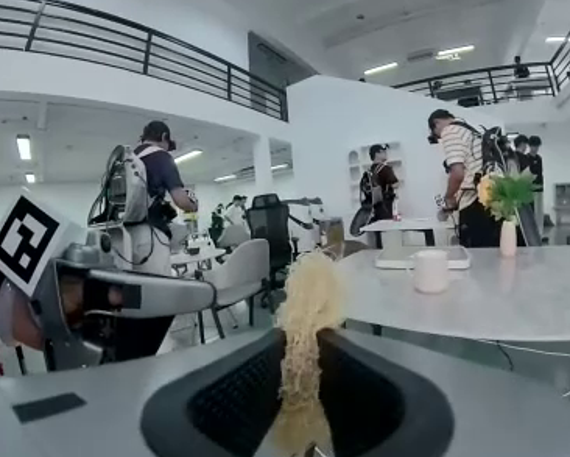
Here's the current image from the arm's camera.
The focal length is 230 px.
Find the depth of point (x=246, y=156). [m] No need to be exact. 4.9
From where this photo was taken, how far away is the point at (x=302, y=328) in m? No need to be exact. 0.1
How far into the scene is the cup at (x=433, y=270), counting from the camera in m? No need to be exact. 0.5
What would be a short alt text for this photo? Gripper holding a pale, stringy object in a busy white room
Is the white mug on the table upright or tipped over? Upright
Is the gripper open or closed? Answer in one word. Closed
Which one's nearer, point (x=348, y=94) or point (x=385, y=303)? point (x=385, y=303)
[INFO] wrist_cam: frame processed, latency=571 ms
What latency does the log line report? The log line reports a latency of 571 ms.
